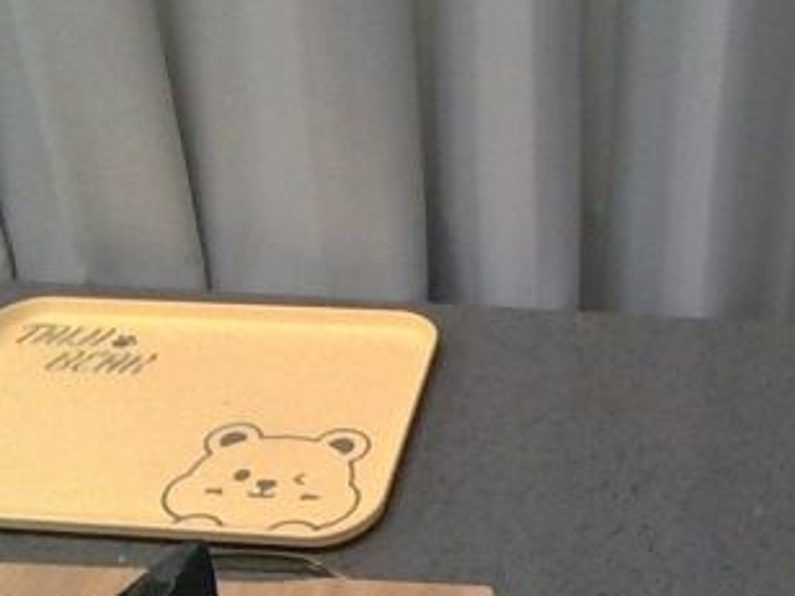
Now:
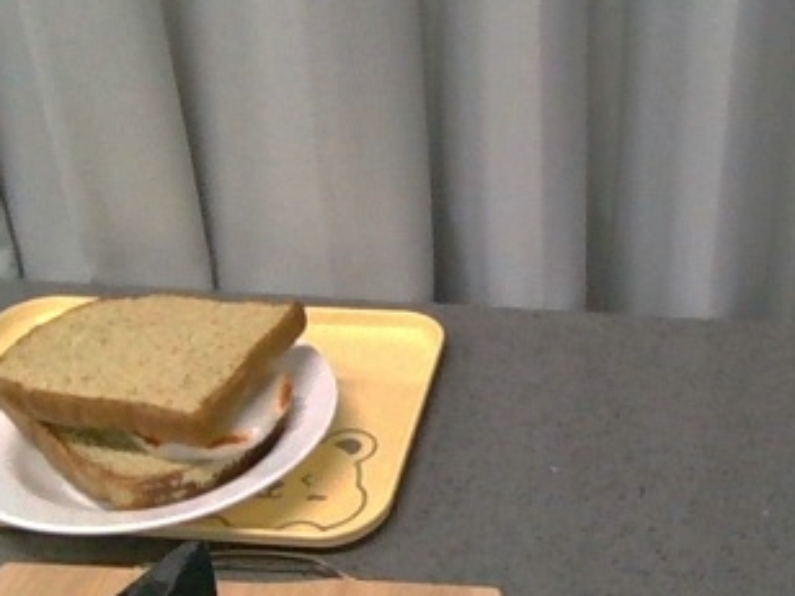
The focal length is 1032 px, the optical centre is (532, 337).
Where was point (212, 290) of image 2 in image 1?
[206, 290]
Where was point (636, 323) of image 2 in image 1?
[629, 322]
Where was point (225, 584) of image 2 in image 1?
[222, 584]
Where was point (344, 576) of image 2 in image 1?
[337, 575]
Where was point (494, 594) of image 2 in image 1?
[486, 593]
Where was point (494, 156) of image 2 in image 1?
[487, 156]
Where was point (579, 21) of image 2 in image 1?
[571, 21]
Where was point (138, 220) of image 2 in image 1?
[131, 221]
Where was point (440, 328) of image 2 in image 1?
[433, 328]
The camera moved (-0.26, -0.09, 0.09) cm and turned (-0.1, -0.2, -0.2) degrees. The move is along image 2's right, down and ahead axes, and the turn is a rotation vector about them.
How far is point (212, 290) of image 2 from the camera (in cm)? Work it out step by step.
Match in image 1: (206, 290)
Lens distortion: small
Without the rotation = (206, 290) rotated by (0.1, 0.2, 0.2) degrees = (210, 287)
Disparity in y = 287 - 290 = -3 px, too small to triangulate
Estimated depth ≈ 76.8 cm
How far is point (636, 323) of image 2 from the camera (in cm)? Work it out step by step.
Match in image 1: (629, 322)
Lens distortion: small
Without the rotation = (629, 322) rotated by (0.1, 0.2, 0.2) degrees = (633, 321)
Disparity in x = 633 - 636 = -3 px, too small to triangulate
Estimated depth ≈ 72.0 cm
